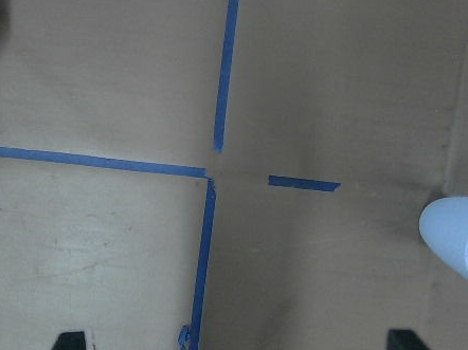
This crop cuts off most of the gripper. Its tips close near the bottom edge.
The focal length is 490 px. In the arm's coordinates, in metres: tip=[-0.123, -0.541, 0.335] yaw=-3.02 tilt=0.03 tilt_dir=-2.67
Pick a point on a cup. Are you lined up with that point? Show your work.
Cup: pixel (450, 229)
Spot straight below the gripper: (202, 184)
Gap right in the picture ≈ 0.217 m
Gap up in the picture ≈ -0.034 m
Picture right, in the arm's axes = (cos(yaw), sin(yaw)) = (cos(-3.02), sin(-3.02)) = (-0.993, -0.121)
Picture up, in the arm's axes = (-sin(yaw), cos(yaw)) = (0.121, -0.993)
Move = gap right * picture right + gap up * picture up = 0.217 * (-0.993, -0.121) + (-0.034) * (0.121, -0.993) = (-0.220, 0.008) m
New position = tip + move = (-0.123, -0.541) + (-0.220, 0.008) = (-0.343, -0.533) m
Distance to move = sqrt((-0.220)^2 + 0.008^2) = 0.220 m
Lined up (within 0.02 m)? 0.220 >= 0.02, so no
